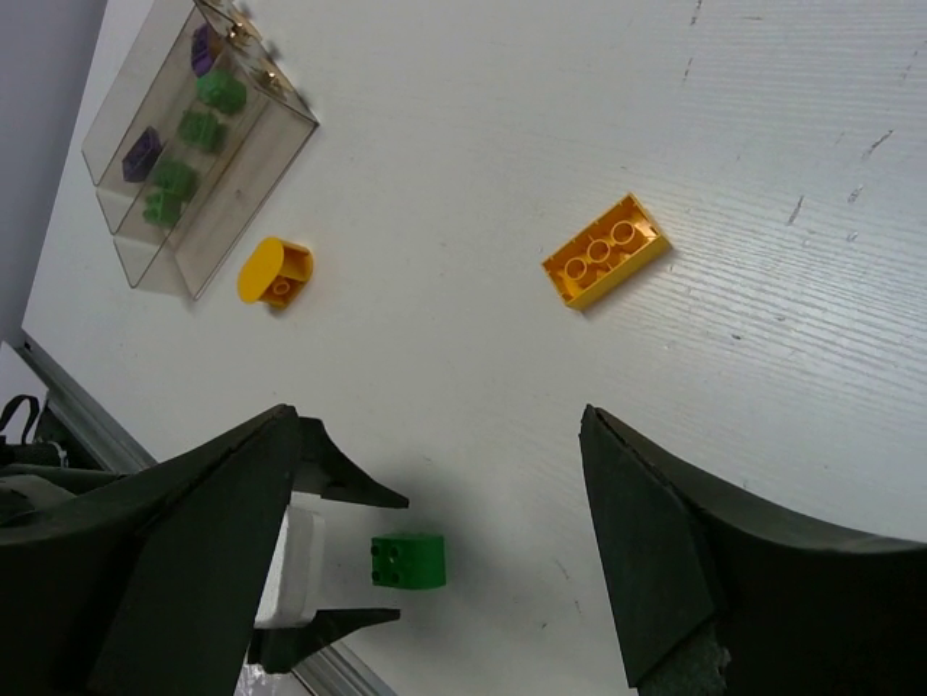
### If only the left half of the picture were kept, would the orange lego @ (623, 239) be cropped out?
yes

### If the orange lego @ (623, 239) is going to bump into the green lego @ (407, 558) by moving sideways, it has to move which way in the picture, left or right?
left

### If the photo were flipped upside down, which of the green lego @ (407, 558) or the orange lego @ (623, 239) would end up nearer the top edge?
the green lego

